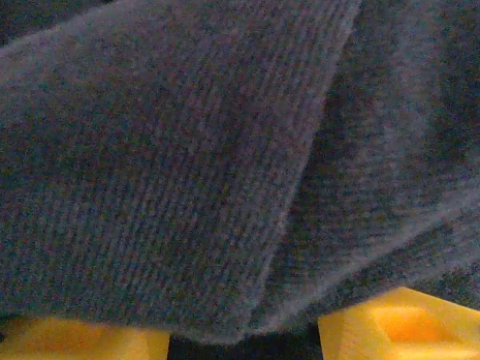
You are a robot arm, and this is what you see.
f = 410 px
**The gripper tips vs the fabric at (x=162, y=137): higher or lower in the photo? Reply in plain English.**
The gripper tips are lower in the photo.

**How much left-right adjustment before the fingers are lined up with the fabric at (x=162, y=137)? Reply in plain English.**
Roughly 1.2 cm to the left for the fabric at (x=162, y=137).

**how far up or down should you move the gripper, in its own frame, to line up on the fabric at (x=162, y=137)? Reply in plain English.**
It's 4.8 cm up.

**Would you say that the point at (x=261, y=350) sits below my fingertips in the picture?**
Yes.

